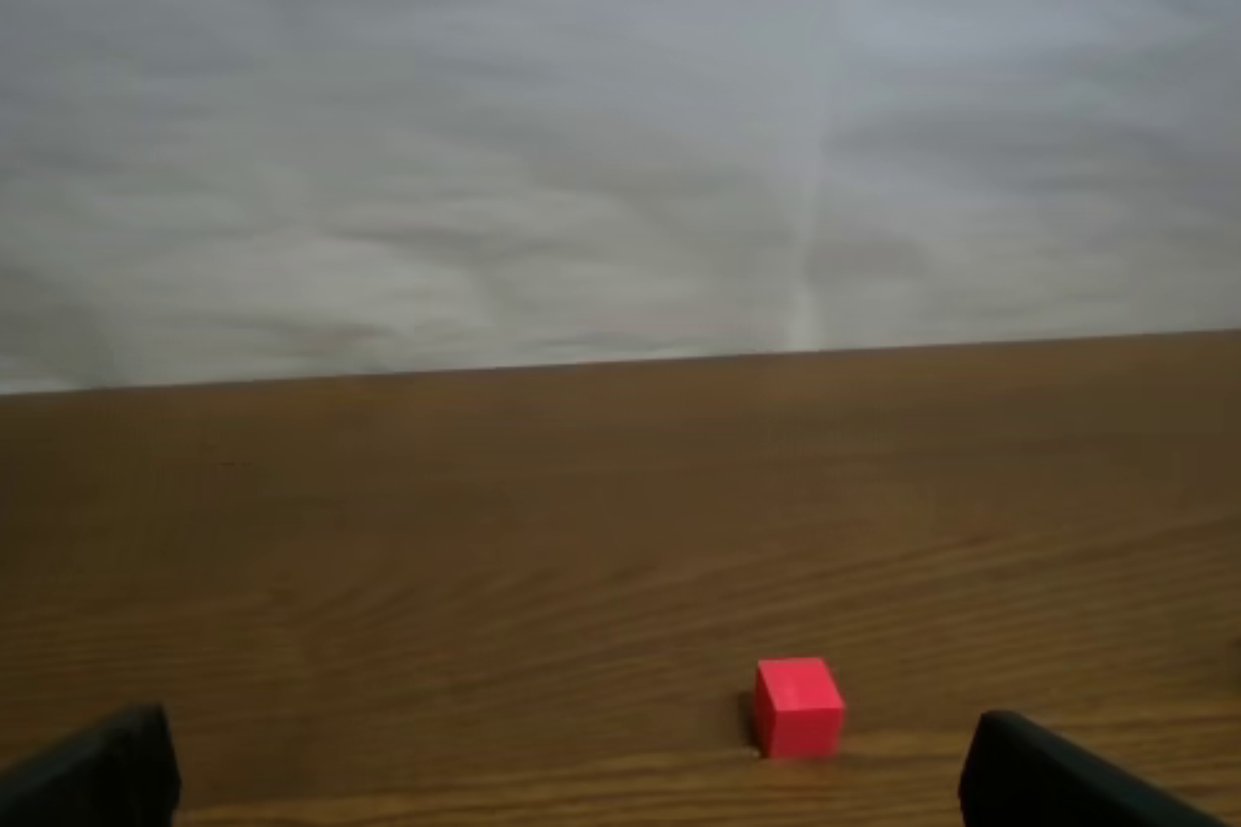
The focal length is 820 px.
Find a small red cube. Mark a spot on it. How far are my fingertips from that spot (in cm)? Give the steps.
Where the fingertips would meet: pixel (560, 760), depth ≈ 9.6 cm
Small red cube: pixel (797, 696), depth ≈ 30.8 cm
Forward = object depth - fingertip depth = 30.8 - 9.6 = 21.2 cm
Right of the fingertips ≈ 9.0 cm
Down from the fingertips ≈ 5.5 cm
Distance = √(forward² + right² + down²) = √(21.2² + 9.0² + 5.5²) = 23.7 cm
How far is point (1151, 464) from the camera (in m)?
0.509
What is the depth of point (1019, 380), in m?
0.620
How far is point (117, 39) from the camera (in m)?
0.517
